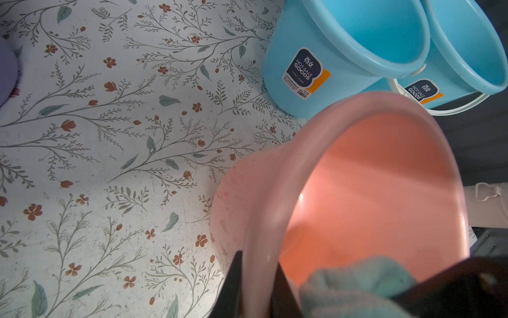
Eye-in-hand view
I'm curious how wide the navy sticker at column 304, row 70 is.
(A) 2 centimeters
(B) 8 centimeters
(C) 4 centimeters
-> C
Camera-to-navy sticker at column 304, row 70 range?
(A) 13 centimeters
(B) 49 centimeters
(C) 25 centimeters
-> C
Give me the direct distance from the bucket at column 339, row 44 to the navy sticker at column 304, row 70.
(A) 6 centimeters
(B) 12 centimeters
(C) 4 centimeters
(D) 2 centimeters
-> A
